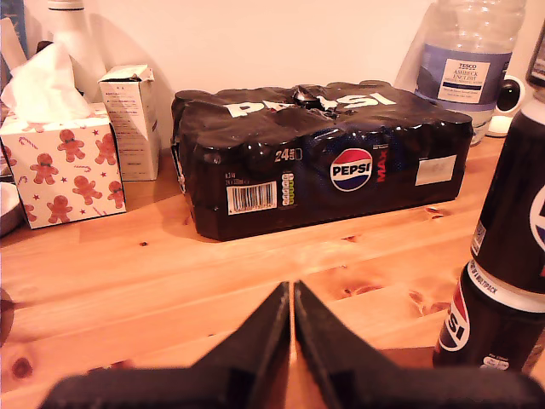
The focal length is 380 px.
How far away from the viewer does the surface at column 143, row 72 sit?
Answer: 0.569 meters.
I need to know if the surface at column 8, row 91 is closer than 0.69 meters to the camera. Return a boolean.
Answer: True
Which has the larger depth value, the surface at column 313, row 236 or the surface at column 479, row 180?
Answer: The surface at column 479, row 180.
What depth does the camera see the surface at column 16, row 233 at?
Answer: 0.476 meters.
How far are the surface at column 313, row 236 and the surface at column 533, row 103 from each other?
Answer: 0.307 meters.
